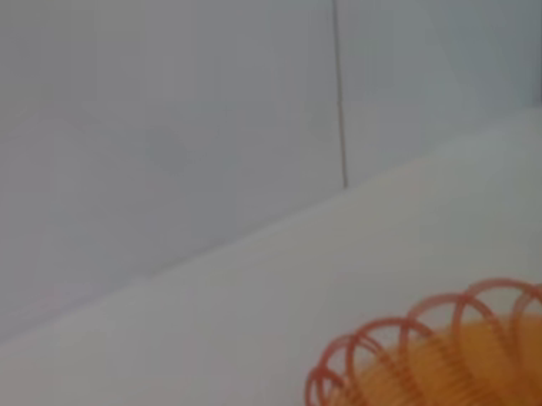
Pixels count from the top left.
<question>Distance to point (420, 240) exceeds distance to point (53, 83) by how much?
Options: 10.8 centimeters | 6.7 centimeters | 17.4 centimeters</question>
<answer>10.8 centimeters</answer>
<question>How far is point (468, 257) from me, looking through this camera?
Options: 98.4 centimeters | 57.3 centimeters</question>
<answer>57.3 centimeters</answer>
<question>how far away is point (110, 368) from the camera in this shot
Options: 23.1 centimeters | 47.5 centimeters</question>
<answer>47.5 centimeters</answer>
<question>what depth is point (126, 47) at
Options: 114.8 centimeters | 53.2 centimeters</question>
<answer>53.2 centimeters</answer>
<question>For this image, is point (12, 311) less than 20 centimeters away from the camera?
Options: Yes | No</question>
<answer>No</answer>
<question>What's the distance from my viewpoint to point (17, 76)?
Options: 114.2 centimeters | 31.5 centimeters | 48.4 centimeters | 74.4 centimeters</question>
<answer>48.4 centimeters</answer>
